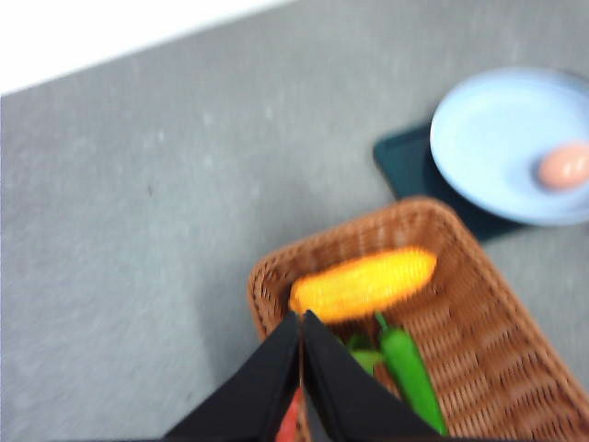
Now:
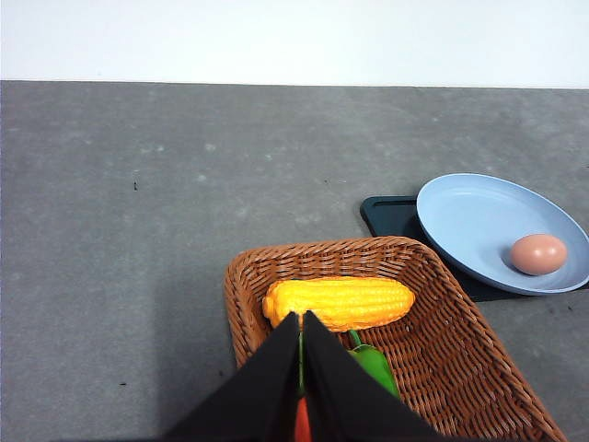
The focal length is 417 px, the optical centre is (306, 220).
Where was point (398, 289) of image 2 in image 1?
[416, 261]
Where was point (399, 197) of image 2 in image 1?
[413, 129]
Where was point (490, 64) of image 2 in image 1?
out of view
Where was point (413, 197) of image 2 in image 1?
[427, 127]
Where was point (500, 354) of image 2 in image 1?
[523, 320]
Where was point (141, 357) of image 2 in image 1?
[198, 368]
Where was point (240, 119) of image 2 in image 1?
[230, 72]
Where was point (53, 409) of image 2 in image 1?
[141, 429]
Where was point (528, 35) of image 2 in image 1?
out of view
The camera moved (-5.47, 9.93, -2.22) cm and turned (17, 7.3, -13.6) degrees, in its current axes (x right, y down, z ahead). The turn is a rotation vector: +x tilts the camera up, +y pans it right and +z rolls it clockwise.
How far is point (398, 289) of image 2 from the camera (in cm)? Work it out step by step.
Match in image 1: (416, 261)
Lens distortion: small
With the camera's turn undone = (416, 261) rotated by (-17, -7.3, 13.6) degrees = (339, 411)
Parallax in y = 411 - 289 = 122 px
Pixels from centre = 411 - 220 = 191 px
Depth = (focal length * move down - pixels from centre * move ahead) / parallax = (417 * 9.93 - 191 * (-2.22)) / 122 = (4140.81 - (-424.02)) / 122 = 4564.83 / 122 = 37.4 cm
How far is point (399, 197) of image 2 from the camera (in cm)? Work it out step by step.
Match in image 1: (413, 129)
Lens distortion: small
With the camera's turn undone = (413, 129) rotated by (-17, -7.3, 13.6) degrees = (360, 274)
Parallax in y = 274 - 197 = 77 px
Pixels from centre = 274 - 220 = 54 px
Depth = (focal length * move down - pixels from centre * move ahead) / parallax = (417 * 9.93 - 54 * (-2.22)) / 77 = (4140.81 - (-119.88)) / 77 = 4260.69 / 77 = 55.3 cm
